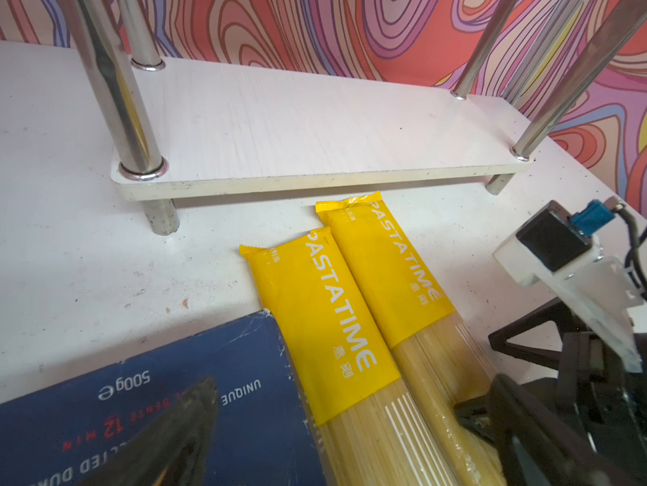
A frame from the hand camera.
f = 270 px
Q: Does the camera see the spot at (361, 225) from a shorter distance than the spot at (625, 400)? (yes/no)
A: No
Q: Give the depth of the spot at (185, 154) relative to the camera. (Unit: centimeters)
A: About 24.0 cm
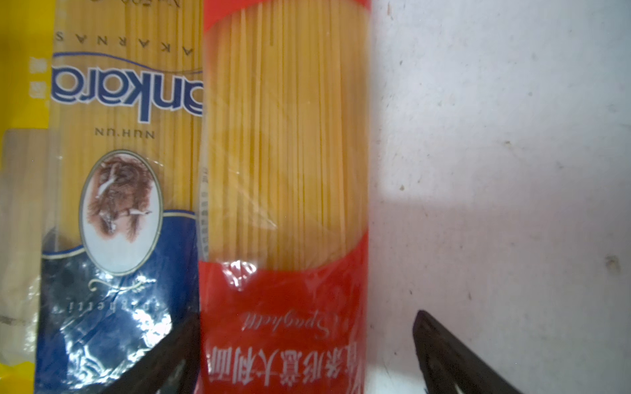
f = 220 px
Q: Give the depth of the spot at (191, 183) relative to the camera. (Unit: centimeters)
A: About 11.1 cm
